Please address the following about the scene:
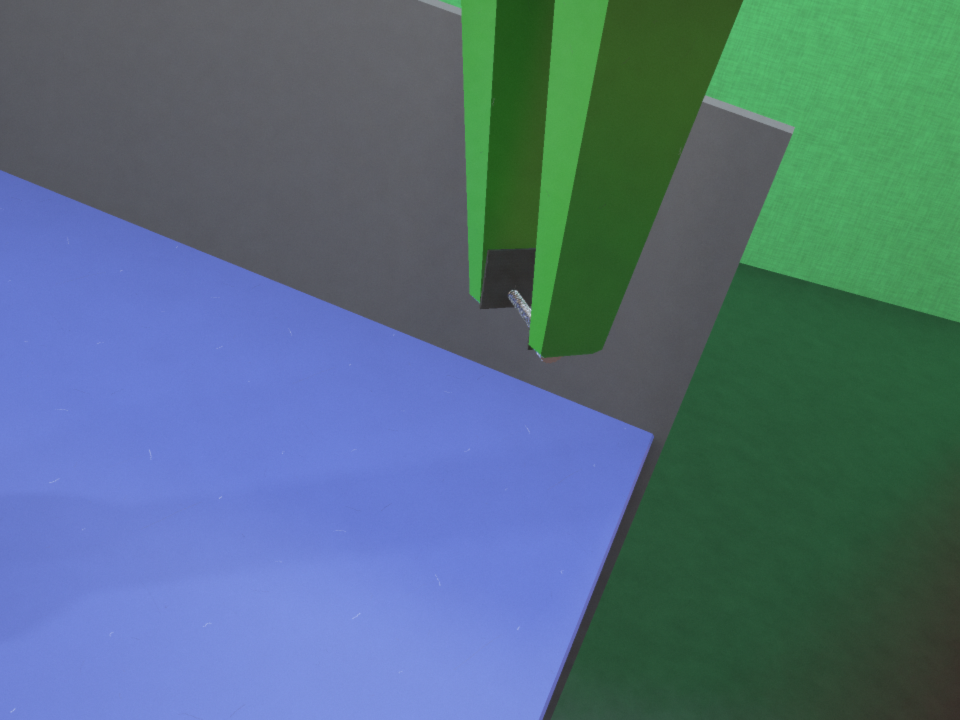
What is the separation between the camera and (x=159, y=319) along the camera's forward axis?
0.940 meters

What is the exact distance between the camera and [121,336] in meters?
0.906

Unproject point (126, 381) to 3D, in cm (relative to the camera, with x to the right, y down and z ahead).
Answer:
(-25.3, 1.5, 85.9)

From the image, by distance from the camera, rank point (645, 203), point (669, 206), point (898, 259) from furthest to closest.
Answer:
point (898, 259) > point (669, 206) > point (645, 203)

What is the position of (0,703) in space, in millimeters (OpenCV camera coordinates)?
(-239, 171, 599)

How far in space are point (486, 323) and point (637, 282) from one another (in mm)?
134

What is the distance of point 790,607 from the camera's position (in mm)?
2343

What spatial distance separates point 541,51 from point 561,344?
6.8cm

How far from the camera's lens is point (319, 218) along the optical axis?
1.002 meters

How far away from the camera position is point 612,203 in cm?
25.7

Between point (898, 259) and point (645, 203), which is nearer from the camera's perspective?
point (645, 203)

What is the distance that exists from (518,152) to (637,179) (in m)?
0.040

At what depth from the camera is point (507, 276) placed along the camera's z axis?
299 mm

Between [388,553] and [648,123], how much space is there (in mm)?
561

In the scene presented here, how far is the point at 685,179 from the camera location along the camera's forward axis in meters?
0.892

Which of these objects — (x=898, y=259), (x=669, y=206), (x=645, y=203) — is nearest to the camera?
(x=645, y=203)

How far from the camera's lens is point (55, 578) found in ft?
2.229

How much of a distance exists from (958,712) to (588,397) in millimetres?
1572

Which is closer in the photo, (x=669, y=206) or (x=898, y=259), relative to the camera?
(x=669, y=206)

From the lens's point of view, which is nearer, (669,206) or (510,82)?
(510,82)

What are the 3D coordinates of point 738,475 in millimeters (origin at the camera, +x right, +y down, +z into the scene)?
(584, 261, 2712)

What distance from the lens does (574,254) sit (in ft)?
0.855

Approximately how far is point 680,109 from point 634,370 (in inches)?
28.63
